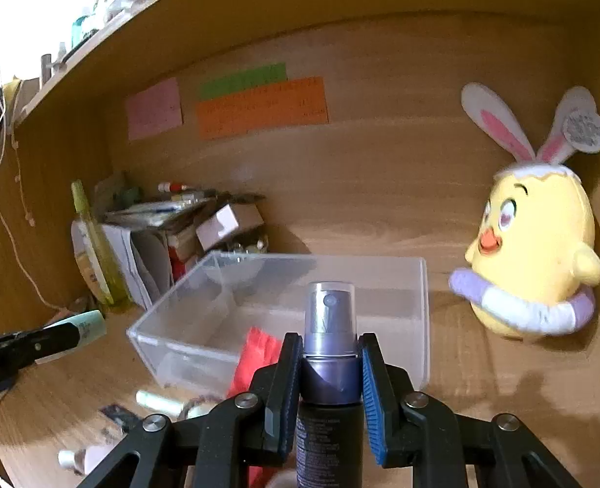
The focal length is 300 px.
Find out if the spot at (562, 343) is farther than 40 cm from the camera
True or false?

false

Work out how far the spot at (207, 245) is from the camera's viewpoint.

It's about 42 cm away.

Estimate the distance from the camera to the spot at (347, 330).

Maybe 10 cm.

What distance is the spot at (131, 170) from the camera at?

That's 53 cm.

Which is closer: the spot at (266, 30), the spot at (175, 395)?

The spot at (175, 395) is the nearer one.

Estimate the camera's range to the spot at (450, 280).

Close to 28 cm.

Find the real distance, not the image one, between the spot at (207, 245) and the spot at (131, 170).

That's roughly 28 cm.

